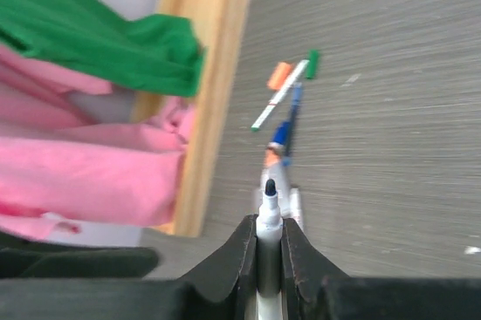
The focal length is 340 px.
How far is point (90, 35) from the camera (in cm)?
44.0
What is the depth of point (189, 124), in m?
0.60
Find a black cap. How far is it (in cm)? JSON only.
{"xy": [271, 192], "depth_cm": 10.7}
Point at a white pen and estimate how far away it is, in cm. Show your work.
Position in the image: (301, 65)
Opposite edges: (252, 130), (306, 59)
Span in pixels = sqrt((306 - 252)**2 + (130 - 59)**2) = 89 px
Actual span ~ 12.8 cm
Depth = focal length * actual span / span in pixels = 340 * 12.8 / 89 = 48.9 cm
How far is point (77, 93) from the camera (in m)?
0.62
